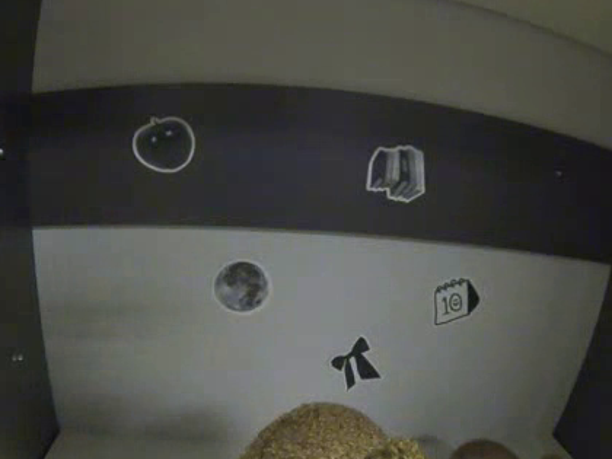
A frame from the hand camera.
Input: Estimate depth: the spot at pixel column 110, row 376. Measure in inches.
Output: 13.1 in
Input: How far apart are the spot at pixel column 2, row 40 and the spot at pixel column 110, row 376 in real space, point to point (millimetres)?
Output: 305 mm
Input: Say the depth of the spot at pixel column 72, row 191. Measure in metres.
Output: 0.309 m
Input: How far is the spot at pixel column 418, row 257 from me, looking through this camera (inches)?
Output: 13.8 in
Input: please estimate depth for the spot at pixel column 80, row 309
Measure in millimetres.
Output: 322 mm
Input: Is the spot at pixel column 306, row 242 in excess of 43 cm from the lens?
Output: no
